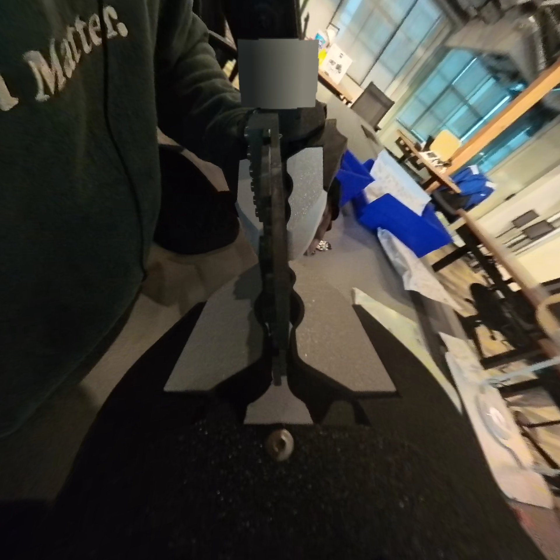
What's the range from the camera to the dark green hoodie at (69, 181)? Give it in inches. 4.7
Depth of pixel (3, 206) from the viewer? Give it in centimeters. 9.2
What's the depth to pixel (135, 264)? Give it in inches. 7.6
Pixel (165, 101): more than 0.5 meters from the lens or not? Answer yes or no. no
